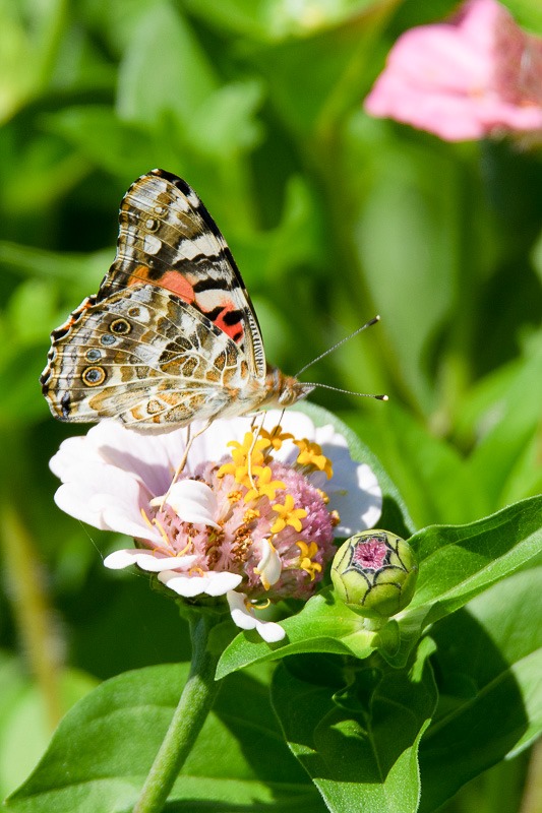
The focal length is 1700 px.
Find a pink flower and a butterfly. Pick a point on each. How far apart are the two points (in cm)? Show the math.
Pink flower: at (222, 506), depth ≈ 19.5 cm
Butterfly: at (165, 324), depth ≈ 21.9 cm
Difference across the image ≈ 2.4 cm
Depth difference = 21.9 - 19.5 = 2.4 cm
Distance = √(difference across the image² + depth difference²) = √(2.4² + 2.4²) = 3.4 cm
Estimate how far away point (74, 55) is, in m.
0.309
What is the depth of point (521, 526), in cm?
17.9
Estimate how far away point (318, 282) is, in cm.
30.1
